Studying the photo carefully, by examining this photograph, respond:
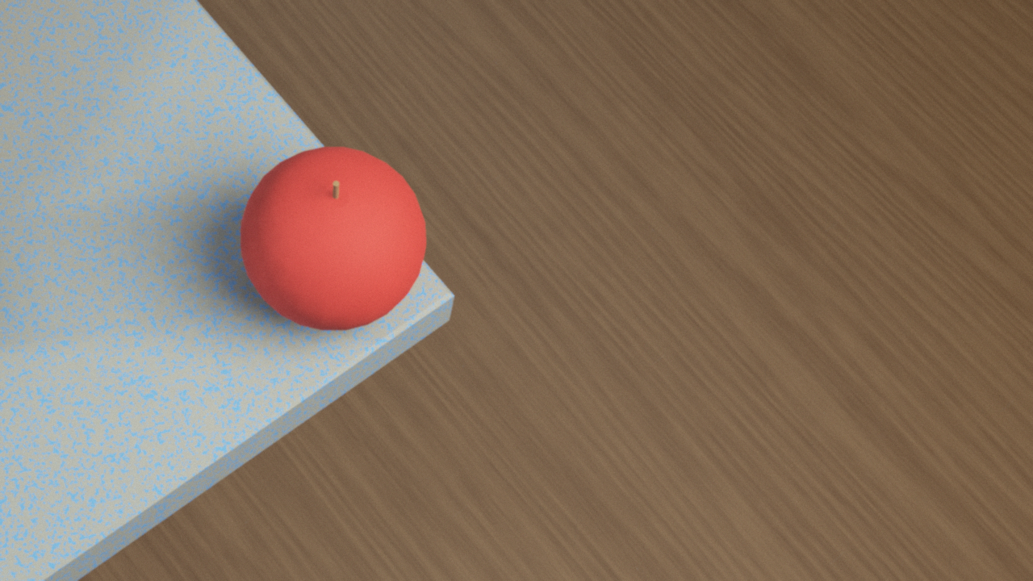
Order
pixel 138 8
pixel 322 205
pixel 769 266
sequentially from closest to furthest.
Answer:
pixel 322 205, pixel 138 8, pixel 769 266

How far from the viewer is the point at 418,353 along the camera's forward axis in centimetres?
168.3

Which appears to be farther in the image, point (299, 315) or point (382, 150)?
point (382, 150)

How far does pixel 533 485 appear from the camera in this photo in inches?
64.17

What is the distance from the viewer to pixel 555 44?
1.901m

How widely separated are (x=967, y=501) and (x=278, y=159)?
4.032 feet

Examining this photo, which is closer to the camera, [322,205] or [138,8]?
[322,205]

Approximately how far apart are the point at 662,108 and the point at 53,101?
1.274 meters

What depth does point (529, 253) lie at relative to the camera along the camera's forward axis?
1759 millimetres

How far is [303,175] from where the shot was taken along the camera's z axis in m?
0.597

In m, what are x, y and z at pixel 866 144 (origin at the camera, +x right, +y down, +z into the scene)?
(0.452, -0.188, 1.895)

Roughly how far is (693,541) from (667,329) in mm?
259

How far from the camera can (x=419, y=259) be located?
0.615 m

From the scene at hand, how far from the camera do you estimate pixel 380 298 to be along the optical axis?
604 millimetres

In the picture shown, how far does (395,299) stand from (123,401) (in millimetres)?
122

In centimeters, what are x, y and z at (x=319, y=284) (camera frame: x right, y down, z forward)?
(-7.9, -0.2, 59.0)

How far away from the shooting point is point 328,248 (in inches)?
23.09

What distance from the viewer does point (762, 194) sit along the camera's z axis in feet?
6.036

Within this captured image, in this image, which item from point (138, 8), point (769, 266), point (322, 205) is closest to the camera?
point (322, 205)

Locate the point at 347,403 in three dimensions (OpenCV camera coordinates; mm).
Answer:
(-189, 126, 1644)

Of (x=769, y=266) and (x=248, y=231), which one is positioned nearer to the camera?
(x=248, y=231)

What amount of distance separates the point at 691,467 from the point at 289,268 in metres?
1.132

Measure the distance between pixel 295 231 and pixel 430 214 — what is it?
118.0 cm
